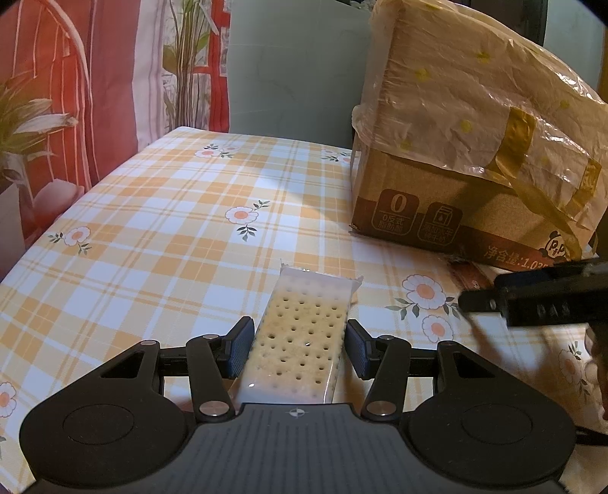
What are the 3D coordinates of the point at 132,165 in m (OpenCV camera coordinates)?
(-0.229, -0.129, 0.331)

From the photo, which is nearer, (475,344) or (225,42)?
(475,344)

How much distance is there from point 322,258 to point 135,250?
15.4 cm

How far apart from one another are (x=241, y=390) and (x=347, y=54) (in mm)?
1570

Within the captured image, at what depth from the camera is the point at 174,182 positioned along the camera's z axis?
0.973ft

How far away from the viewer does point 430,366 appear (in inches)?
3.49

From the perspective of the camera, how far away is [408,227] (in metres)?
0.240

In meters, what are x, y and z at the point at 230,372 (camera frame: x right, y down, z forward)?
(-0.026, 0.044, 0.101)

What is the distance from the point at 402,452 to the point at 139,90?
0.533m

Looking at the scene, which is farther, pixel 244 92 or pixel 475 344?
pixel 244 92

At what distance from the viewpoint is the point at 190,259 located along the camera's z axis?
0.207 m

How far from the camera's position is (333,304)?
154 millimetres

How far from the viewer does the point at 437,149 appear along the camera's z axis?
188mm

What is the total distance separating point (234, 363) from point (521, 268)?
0.296 metres

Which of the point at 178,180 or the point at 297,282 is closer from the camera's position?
the point at 297,282

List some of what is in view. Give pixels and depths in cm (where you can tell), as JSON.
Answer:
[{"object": "red patterned curtain", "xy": [57, 76]}, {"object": "flowered plaid tablecloth", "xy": [152, 228], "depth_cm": 22.9}, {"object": "large cardboard box", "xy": [475, 152], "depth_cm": 18.0}, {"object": "wrapped cracker pack", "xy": [300, 338], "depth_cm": 13.7}]

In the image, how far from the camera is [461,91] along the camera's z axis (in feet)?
0.506

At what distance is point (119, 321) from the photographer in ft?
0.509
